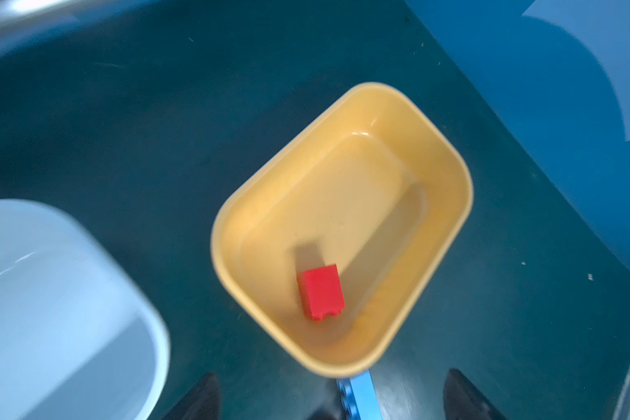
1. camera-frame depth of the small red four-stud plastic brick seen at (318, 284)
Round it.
24 cm.
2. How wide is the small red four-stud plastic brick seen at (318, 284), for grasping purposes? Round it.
4 cm.
